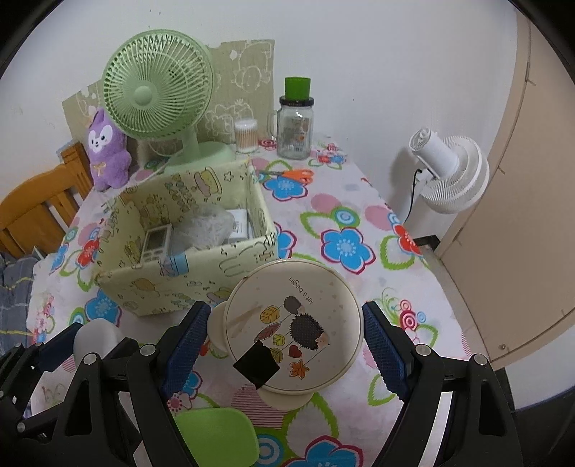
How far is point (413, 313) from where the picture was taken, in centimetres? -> 24.8 cm.
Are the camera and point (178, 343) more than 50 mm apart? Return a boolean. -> True
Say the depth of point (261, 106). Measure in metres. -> 0.492 m.
